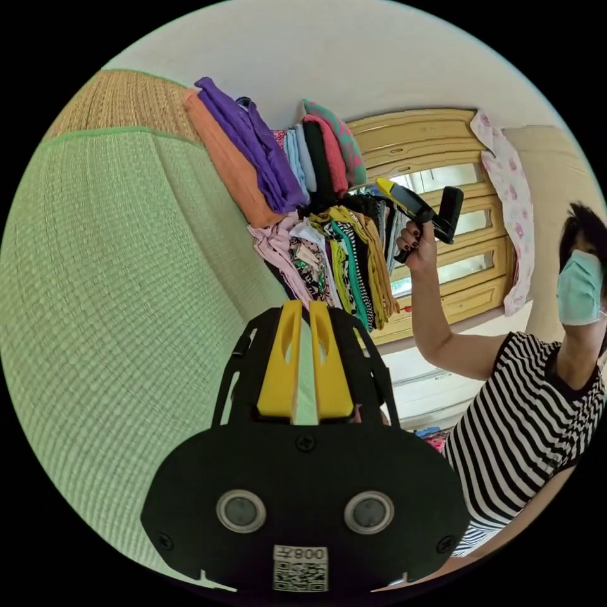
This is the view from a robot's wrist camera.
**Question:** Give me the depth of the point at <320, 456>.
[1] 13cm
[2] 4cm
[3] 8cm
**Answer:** 2

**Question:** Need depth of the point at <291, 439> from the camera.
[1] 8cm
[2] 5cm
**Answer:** 2

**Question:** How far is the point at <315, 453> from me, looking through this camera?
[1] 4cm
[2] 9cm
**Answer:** 1

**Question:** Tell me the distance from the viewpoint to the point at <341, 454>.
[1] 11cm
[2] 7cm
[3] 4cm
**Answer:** 3

